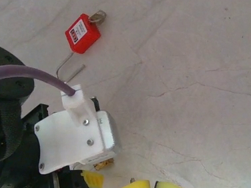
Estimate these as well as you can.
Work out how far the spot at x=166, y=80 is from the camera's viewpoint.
31.7 centimeters
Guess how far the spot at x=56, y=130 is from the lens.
25.4 centimeters
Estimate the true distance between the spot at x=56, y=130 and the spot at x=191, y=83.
15.5 centimeters
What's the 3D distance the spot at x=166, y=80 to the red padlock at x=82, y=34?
14.8 centimeters
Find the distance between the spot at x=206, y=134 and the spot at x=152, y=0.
18.9 centimeters
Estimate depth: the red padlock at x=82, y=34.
38.6 centimeters
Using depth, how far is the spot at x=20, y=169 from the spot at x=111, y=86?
16.5 centimeters
